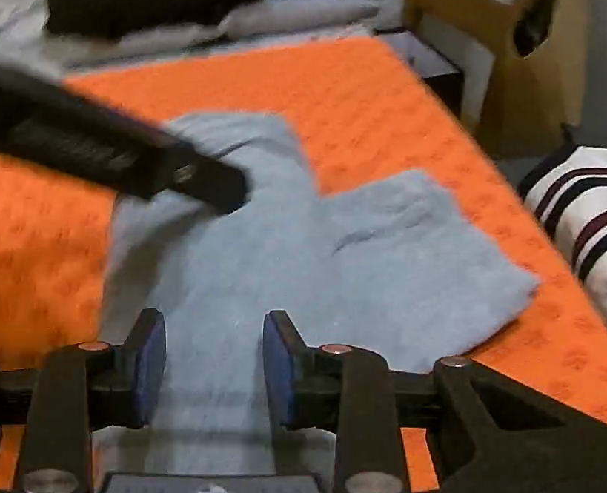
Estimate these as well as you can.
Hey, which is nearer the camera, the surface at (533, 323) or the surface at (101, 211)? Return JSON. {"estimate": "surface at (533, 323)"}
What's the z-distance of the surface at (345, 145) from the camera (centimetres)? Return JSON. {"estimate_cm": 34.8}
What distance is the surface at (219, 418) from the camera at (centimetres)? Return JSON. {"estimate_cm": 12.7}
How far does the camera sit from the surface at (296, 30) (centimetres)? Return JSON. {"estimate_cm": 50.2}
